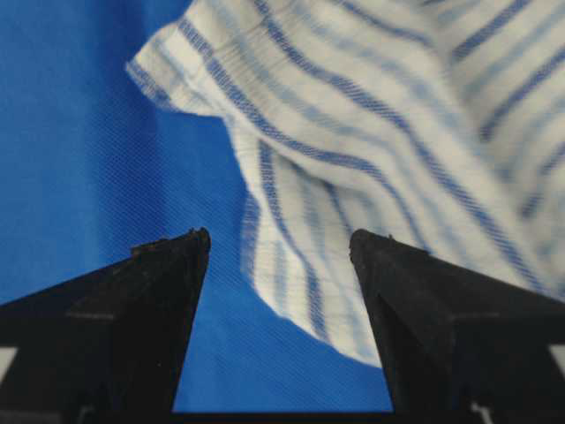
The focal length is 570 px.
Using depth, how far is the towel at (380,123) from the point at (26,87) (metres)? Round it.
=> My estimate is 0.14 m.
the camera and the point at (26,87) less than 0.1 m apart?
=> no
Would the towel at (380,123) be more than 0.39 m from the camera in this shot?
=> no
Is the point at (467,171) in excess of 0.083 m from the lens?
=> yes
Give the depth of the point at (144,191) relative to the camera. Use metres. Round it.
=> Around 0.23 m.
